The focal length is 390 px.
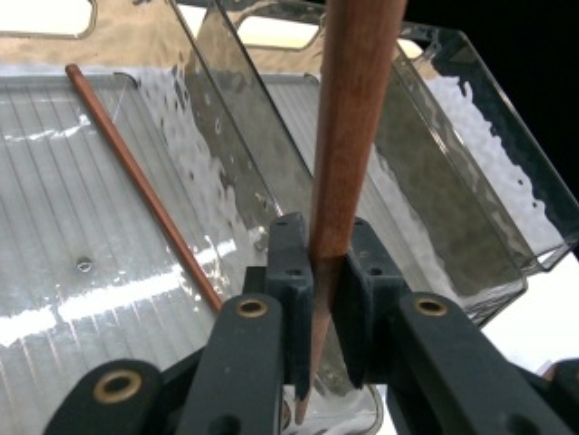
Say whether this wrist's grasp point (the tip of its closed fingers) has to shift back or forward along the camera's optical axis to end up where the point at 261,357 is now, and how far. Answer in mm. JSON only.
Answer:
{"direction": "back", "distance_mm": 56}

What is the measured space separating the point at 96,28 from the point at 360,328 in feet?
0.800

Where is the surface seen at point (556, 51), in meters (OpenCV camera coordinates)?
(0.546, -0.339, 0.804)

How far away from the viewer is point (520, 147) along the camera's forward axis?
43.4cm

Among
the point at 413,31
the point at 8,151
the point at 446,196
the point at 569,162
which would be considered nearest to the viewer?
the point at 8,151

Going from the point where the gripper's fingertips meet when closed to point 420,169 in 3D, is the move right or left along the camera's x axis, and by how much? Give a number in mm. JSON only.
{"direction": "right", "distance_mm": 102}

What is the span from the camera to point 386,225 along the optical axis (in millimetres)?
352

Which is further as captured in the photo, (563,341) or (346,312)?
(563,341)

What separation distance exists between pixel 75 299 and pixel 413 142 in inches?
10.75

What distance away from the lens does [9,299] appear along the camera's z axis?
0.596ft

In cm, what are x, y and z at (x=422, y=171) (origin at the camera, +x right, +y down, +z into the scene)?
(11.1, -3.9, 33.0)

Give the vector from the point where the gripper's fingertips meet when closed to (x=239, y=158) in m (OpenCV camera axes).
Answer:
(-0.034, -0.039, 0.094)

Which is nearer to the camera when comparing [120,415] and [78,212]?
[120,415]

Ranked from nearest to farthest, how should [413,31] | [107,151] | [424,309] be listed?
1. [424,309]
2. [107,151]
3. [413,31]

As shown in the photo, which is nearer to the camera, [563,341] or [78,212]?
[78,212]

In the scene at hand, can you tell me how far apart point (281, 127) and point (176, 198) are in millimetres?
83

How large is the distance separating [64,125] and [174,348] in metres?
0.149

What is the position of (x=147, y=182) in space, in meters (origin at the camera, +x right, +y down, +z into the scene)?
(-0.087, -0.022, 0.238)

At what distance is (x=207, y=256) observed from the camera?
244mm

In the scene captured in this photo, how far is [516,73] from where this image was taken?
0.867 metres

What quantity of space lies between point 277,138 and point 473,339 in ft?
0.597

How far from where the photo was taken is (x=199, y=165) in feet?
0.780

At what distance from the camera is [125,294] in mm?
209

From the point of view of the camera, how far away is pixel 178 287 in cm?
22.6

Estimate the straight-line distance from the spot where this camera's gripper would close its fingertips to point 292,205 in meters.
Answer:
0.119

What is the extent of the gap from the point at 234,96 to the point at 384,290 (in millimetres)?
203

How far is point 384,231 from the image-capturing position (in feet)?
1.138
